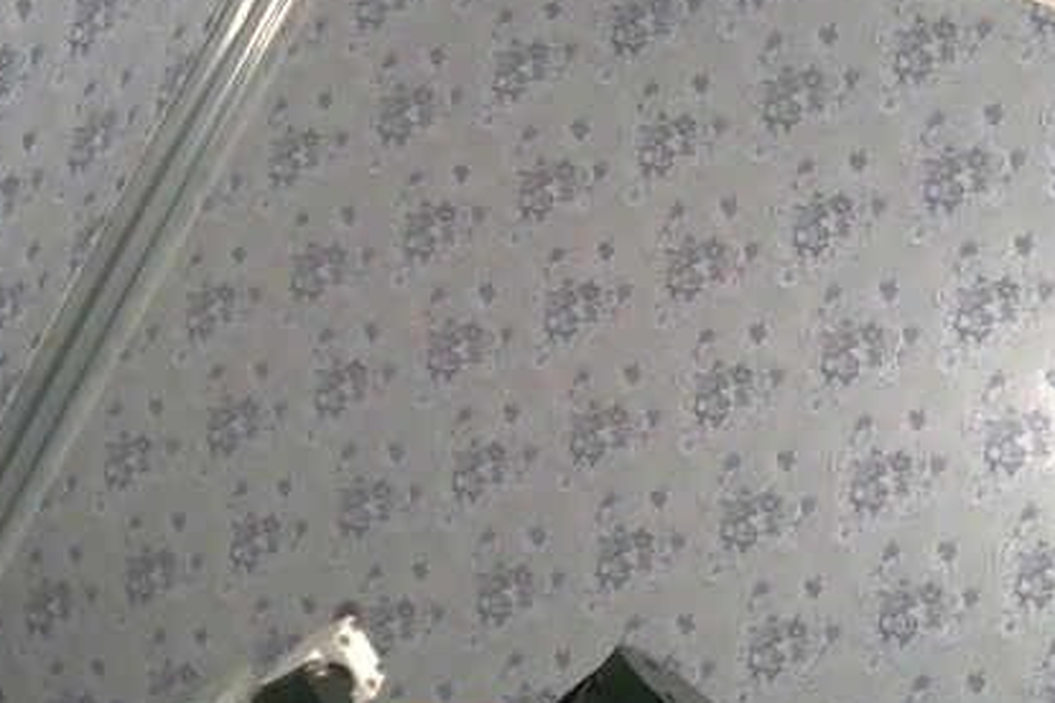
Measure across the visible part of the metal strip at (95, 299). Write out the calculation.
Actual span: about 5.1 cm
Edge pixels: (71, 286), (134, 320)
Apparent span = sqrt((134 - 71)^2 + (320 - 286)^2) = 72 px
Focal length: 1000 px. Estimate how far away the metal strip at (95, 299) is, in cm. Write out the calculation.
Depth = focal length * actual span / apparent span = 1000 * 5.1 / 72 = 70.8 cm
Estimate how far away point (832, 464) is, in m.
0.659
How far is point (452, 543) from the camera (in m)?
0.707
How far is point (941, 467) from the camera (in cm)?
64.5
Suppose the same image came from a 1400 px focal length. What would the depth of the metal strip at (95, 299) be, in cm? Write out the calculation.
Depth = focal length * actual span / apparent span = 1400 * 5.1 / 72 = 99.2 cm
